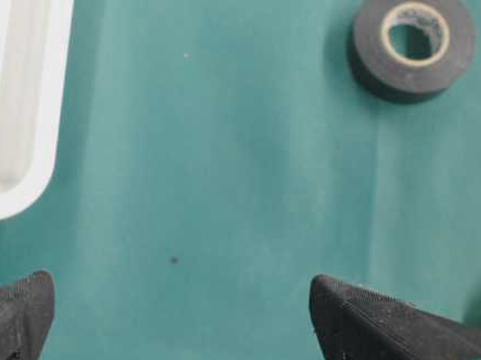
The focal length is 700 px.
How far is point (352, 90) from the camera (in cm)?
39.4
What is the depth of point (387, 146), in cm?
39.0
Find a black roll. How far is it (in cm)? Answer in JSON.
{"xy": [400, 80], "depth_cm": 37.8}
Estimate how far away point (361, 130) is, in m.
0.391
